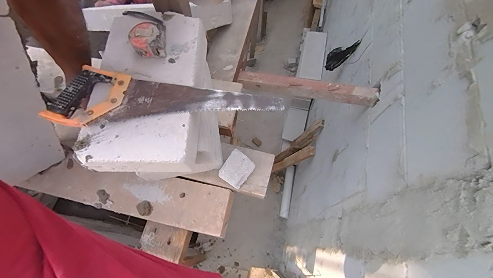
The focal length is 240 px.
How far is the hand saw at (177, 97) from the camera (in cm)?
43.4
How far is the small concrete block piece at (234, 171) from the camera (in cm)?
58.5
